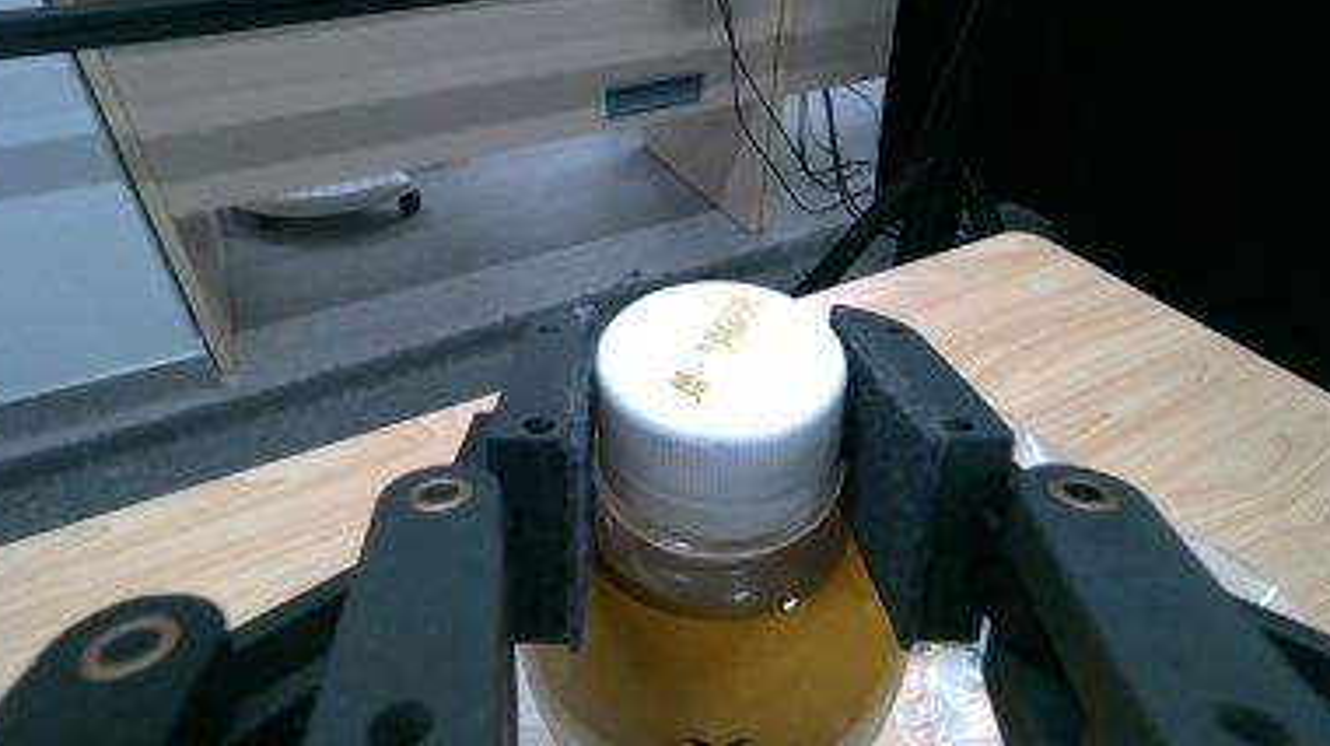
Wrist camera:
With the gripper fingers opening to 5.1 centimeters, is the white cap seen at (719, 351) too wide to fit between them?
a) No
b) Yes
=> a
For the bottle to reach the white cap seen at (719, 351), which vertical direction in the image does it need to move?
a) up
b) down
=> a
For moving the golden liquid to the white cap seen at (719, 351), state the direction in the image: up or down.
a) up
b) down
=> a
